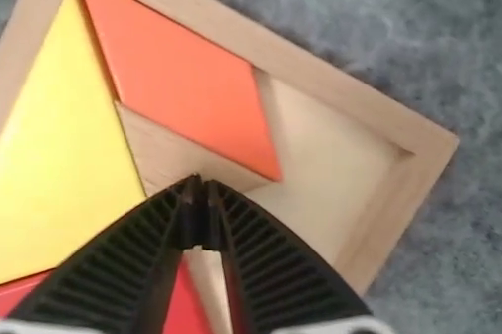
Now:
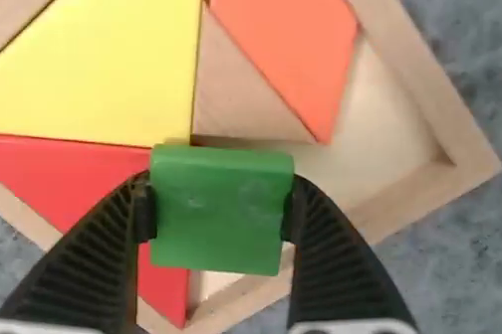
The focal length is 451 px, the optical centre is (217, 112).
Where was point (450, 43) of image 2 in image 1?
[342, 48]
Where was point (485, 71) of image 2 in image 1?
[386, 58]
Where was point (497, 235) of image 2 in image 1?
[494, 208]
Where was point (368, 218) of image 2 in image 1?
[350, 237]
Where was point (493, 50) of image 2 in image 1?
[383, 39]
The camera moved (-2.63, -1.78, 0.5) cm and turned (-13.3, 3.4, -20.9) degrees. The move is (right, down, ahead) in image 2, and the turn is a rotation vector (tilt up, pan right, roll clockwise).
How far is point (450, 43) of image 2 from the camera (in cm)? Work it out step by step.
Same point in image 1: (342, 48)
Lens distortion: small
Without the rotation = (342, 48) rotated by (13.3, -3.4, 20.9) degrees = (354, -13)
Shift in x = 354 - 450 = -96 px
Pixels from centre = 354 - 217 = 137 px
Depth = (focal length * move right - pixels from centre * move ahead) / shift = (451 * (-2.63) - 137 * 0.5) / (-96) = (-1186.13 - 68.5) / (-96) = -1254.63 / (-96) = 13.1 cm
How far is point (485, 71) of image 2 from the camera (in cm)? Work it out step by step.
Same point in image 1: (386, 58)
Lens distortion: small
Without the rotation = (386, 58) rotated by (13.3, -3.4, 20.9) degrees = (390, 14)
Shift in x = 390 - 485 = -95 px
Pixels from centre = 390 - 217 = 173 px
Depth = (focal length * move right - pixels from centre * move ahead) / shift = (451 * (-2.63) - 173 * 0.5) / (-95) = (-1186.13 - 86.5) / (-95) = -1272.63 / (-95) = 13.4 cm
